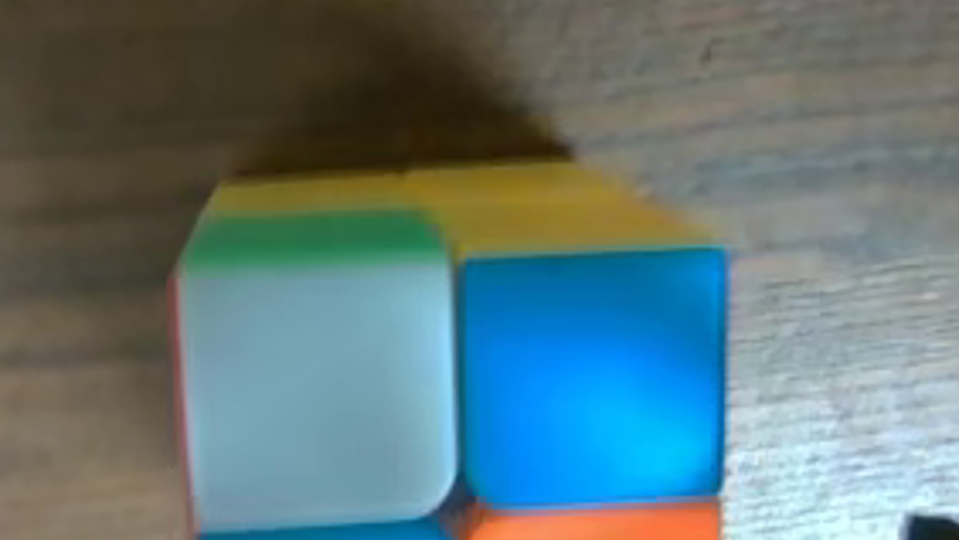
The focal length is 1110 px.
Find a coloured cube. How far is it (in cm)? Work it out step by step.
Pixel: (447, 324)
Edges: (193, 479), (722, 445)
Size in the image = √((722 − 193)² + (479 − 445)²) = 530 px
True size ≈ 4.8 cm
Distance = focal length × true size ÷ size in the image = 1110 × 4.8 ÷ 530 = 10.1 cm
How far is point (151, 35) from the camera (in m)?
0.143
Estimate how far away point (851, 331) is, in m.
0.155
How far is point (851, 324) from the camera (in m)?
0.155
